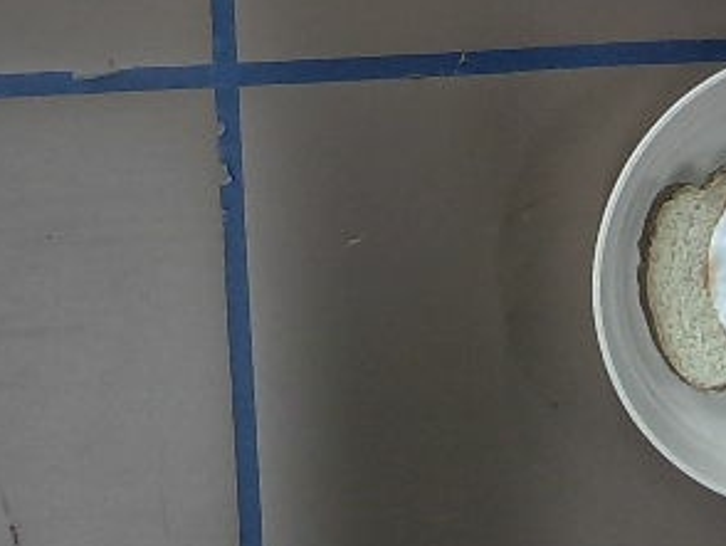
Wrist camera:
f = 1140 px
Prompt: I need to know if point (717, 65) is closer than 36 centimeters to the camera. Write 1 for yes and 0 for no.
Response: 0

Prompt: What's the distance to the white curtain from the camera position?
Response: I can't find the white curtain in this picture.

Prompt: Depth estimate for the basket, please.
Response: I can't spot any basket.

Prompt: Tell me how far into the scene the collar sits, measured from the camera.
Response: I don't see any collar in this image.

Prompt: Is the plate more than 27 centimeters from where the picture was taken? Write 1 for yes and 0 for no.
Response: 1

